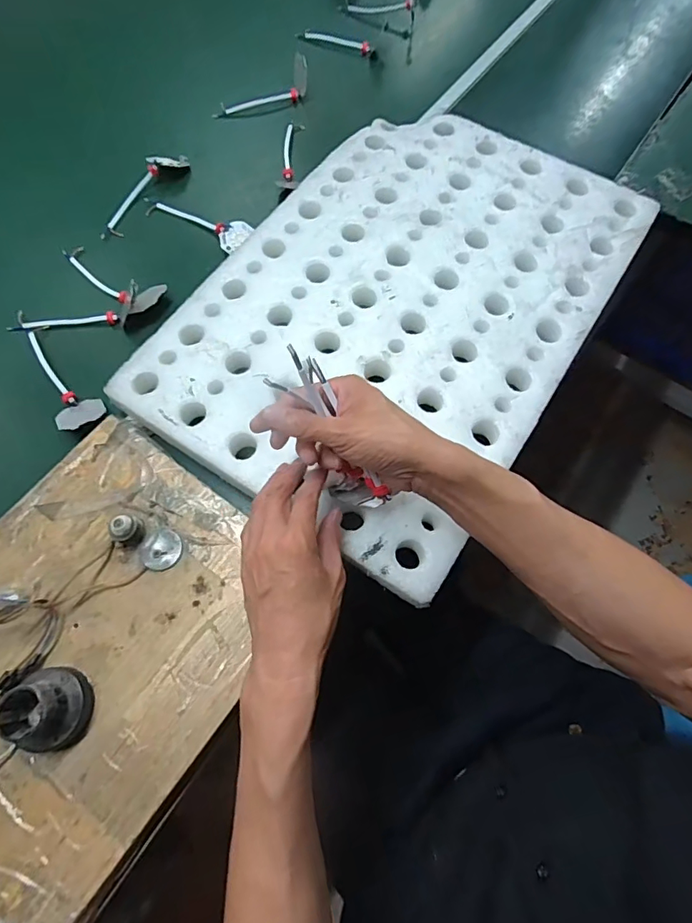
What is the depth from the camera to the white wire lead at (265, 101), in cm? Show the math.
Opposite edges: (216, 118), (304, 55)
Real size across the view ~ 15.4 cm
Size in pixels = sqrt((304 - 216)**2 + (118 - 55)**2) = 108 px
Focal length ~ 490 px
Depth = focal length * real size / size in pixels = 490 * 15.4 / 108 = 69.9 cm
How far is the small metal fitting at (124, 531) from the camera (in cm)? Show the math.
Opposite edges: (108, 530), (145, 530)
Real size across the view ~ 3.4 cm
Size in pixels = 145 - 108 = 37 px
Depth = focal length * real size / size in pixels = 490 * 3.4 / 37 = 45.0 cm
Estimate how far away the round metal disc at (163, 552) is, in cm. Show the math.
Opposite edges: (138, 549), (183, 549)
Real size across the view ~ 4.1 cm
Size in pixels = 183 - 138 = 45 px
Depth = focal length * real size / size in pixels = 490 * 4.1 / 45 = 44.6 cm
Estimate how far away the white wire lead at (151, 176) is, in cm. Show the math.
Opposite edges: (101, 236), (184, 156)
Real size across the view ~ 15.0 cm
Size in pixels = sqrt((184 - 101)**2 + (236 - 156)**2) = 115 px
Depth = focal length * real size / size in pixels = 490 * 15.0 / 115 = 63.9 cm
